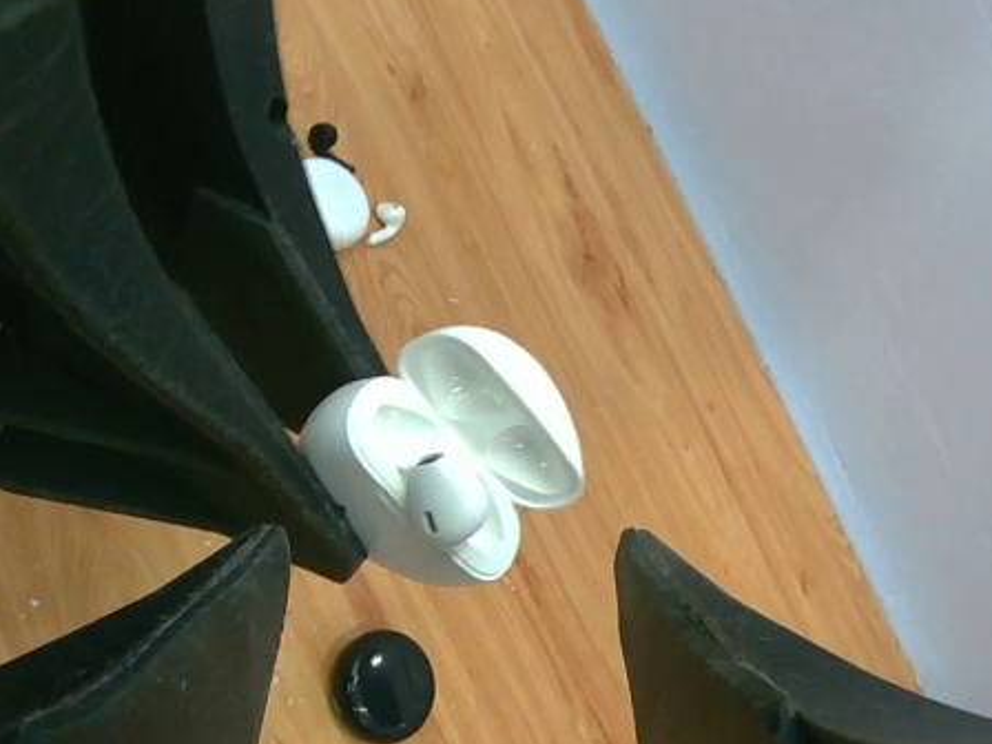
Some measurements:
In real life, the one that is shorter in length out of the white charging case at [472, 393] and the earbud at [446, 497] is the earbud.
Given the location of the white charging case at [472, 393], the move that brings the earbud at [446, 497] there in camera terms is 0 centimetres to the right, 2 centimetres up and 1 centimetre forward.
